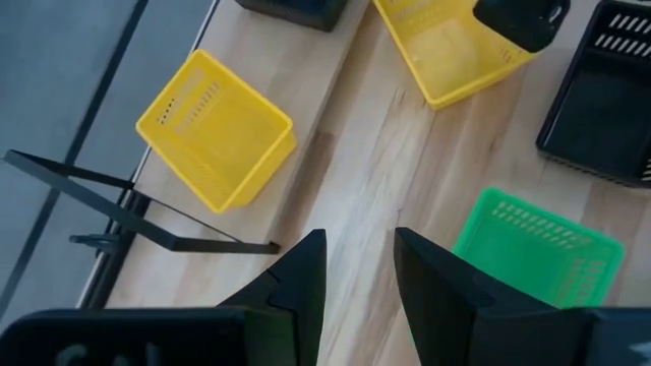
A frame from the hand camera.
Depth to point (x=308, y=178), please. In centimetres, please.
40.2 centimetres

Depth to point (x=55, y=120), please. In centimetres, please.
175.3 centimetres

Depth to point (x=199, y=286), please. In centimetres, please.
41.2 centimetres

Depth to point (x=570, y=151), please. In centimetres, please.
32.9 centimetres

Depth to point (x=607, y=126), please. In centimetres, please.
32.6 centimetres

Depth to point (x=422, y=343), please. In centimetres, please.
8.2 centimetres

